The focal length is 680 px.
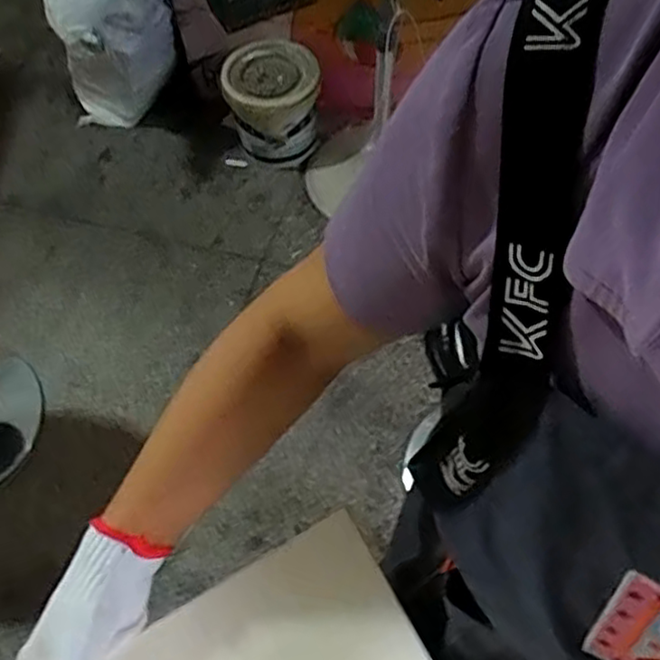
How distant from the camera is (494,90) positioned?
250 mm

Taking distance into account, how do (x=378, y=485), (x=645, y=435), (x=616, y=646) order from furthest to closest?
1. (x=378, y=485)
2. (x=616, y=646)
3. (x=645, y=435)

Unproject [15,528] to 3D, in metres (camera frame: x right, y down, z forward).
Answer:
(-0.637, 0.402, 1.388)

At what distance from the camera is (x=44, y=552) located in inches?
53.57

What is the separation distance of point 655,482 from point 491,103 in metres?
0.152

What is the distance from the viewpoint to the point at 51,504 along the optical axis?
1396 millimetres

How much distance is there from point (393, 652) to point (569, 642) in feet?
0.679

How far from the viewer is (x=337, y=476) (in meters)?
1.454

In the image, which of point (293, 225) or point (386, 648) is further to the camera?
point (293, 225)

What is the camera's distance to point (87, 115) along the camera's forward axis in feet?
6.170

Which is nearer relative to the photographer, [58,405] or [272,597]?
[272,597]

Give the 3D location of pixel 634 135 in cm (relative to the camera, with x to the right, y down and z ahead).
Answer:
(9.7, -6.2, 21.7)

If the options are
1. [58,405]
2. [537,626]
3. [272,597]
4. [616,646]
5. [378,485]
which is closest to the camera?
[616,646]

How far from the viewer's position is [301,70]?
1.660 metres

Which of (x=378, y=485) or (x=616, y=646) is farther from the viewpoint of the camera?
(x=378, y=485)

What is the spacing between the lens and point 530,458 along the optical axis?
0.952 ft

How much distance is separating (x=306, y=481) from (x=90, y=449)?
458 mm

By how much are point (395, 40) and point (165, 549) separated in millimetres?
1225

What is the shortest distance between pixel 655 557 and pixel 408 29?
1.367 m

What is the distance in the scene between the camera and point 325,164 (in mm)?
1804

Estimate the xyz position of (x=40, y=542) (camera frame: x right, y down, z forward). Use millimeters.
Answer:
(-579, 425, 1367)

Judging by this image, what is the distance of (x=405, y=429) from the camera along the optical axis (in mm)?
1442

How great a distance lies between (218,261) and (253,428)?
125.3cm
